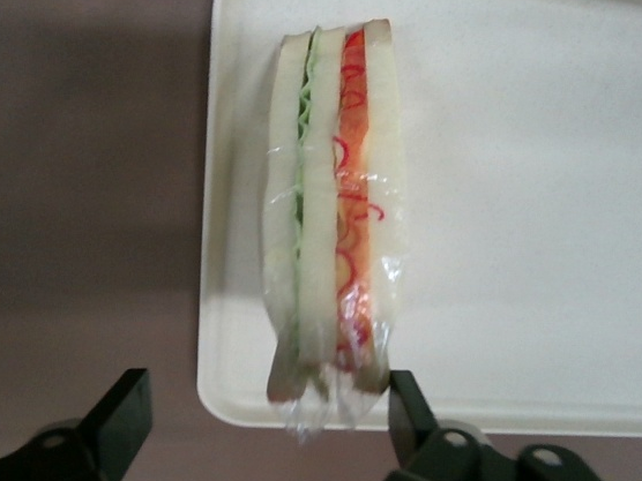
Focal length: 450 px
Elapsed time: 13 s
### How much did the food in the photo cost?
Can't tell from the photo.

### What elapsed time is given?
13 s

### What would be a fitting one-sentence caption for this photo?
A plastic-wrapped sandwich lies on a white tray near the black fingers of a gripper.

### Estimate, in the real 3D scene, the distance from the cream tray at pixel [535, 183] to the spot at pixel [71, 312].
26.0 cm.

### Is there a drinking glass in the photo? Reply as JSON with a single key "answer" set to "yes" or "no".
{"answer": "no"}

